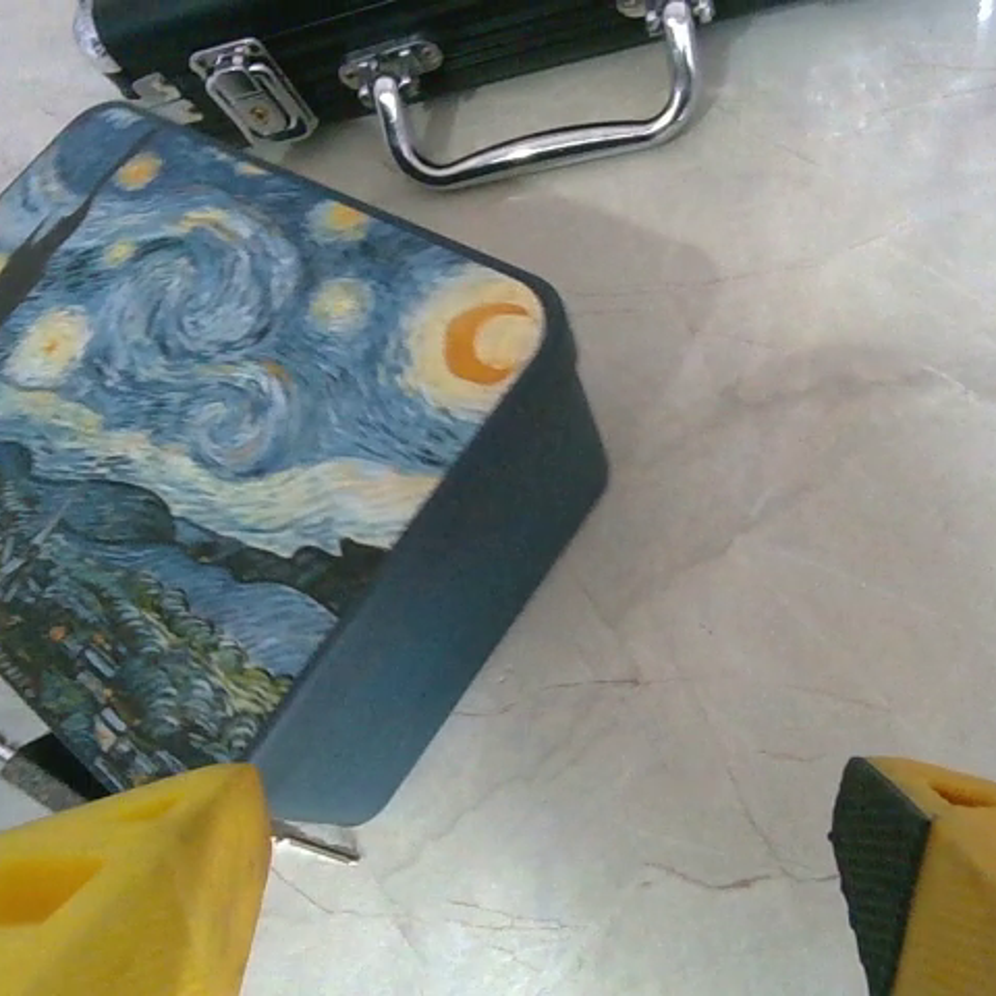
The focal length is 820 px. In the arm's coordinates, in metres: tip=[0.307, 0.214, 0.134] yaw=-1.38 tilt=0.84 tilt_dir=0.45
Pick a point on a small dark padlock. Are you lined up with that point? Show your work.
Small dark padlock: pixel (32, 772)
Going straight down, the gripper lands at: (690, 797)
Gap right in the image ~ -0.133 m
Gap up in the image ~ 0.006 m
Image right, in the arm's axes = (cos(yaw), sin(yaw)) = (cos(-1.38), sin(-1.38)) = (0.190, -0.982)
Image up, in the arm's axes = (-sin(yaw), cos(yaw)) = (0.982, 0.190)
Move = gap right * image right + gap up * image up = -0.133 * (0.190, -0.982) + 0.006 * (0.982, 0.190) = (-0.019, 0.132) m
Target = tip + move = (0.307, 0.214) + (-0.019, 0.132) = (0.288, 0.346) m
Distance to move = sqrt((-0.019)**2 + 0.132**2) = 0.133 m
Lined up (within 0.02 m)? 0.133 >= 0.02, so no
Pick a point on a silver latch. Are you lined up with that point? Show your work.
Silver latch: pixel (245, 86)
Going straight down, the gripper lands at: (690, 797)
Gap right in the image ~ -0.125 m
Gap up in the image ~ 0.225 m
Image right, in the arm's axes = (cos(yaw), sin(yaw)) = (cos(-1.38), sin(-1.38)) = (0.190, -0.982)
Image up, in the arm's axes = (-sin(yaw), cos(yaw)) = (0.982, 0.190)
Move = gap right * image right + gap up * image up = -0.125 * (0.190, -0.982) + 0.225 * (0.982, 0.190) = (0.197, 0.166) m
Target = tip + move = (0.307, 0.214) + (0.197, 0.166) = (0.504, 0.380) m
Distance to move = sqrt(0.197**2 + 0.166**2) = 0.258 m
Lined up (within 0.02 m)? 0.258 >= 0.02, so no
